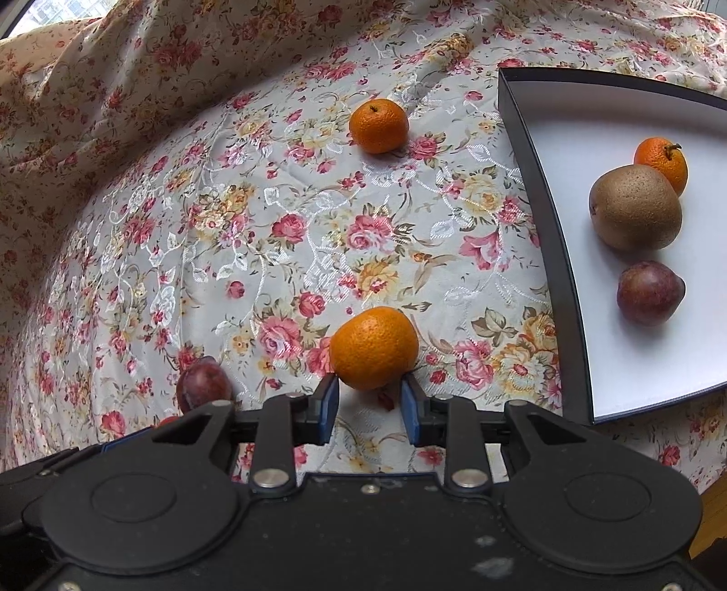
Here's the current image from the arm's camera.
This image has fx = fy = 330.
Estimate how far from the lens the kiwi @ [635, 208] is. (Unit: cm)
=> 13.0
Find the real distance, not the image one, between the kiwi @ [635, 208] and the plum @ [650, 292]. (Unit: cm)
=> 4.3
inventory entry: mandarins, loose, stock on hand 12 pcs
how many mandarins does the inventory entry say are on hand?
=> 12 pcs
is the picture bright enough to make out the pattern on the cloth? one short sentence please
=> yes, it's well lit and the flowers on the cloth show up clearly.
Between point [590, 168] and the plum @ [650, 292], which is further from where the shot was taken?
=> point [590, 168]
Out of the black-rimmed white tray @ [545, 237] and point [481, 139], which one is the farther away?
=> point [481, 139]
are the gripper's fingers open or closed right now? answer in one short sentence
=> they're open, with a gap between the two fingertips.
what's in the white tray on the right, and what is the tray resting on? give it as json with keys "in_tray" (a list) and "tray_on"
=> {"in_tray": ["mandarin", "kiwi", "plum"], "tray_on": "floral cloth"}
